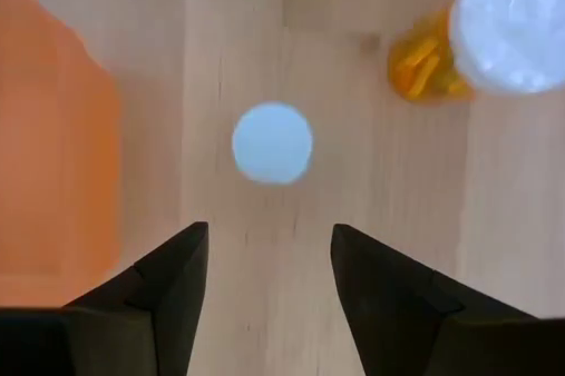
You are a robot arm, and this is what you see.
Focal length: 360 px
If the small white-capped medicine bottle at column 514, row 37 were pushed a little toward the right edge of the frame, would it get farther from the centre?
yes
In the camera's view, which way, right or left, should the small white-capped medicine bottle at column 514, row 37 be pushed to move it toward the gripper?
left
